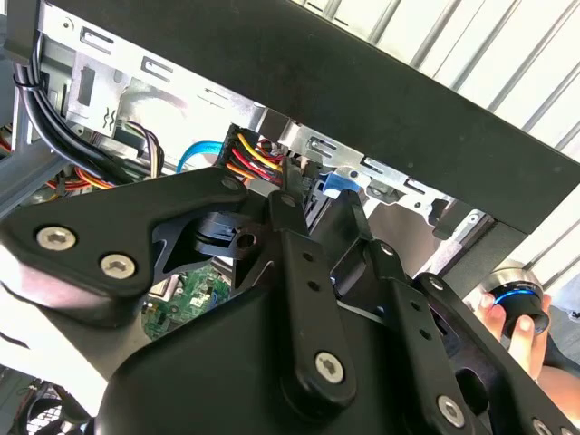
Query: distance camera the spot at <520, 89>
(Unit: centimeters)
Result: 29.8 centimeters
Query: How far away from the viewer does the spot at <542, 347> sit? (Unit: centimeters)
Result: 40.1 centimeters
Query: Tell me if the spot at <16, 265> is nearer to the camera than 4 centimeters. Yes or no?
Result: no
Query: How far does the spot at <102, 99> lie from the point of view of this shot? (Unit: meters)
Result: 0.246 meters
